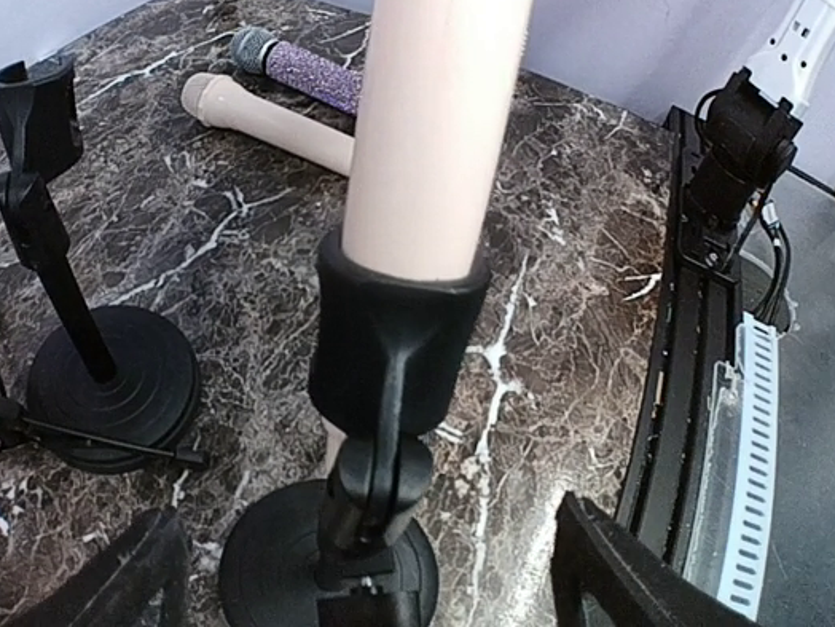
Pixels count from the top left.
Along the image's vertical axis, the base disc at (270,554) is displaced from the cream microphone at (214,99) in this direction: down.
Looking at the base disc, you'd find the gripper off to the right in this shot.
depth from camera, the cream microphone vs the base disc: farther
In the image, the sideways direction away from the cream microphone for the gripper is right.
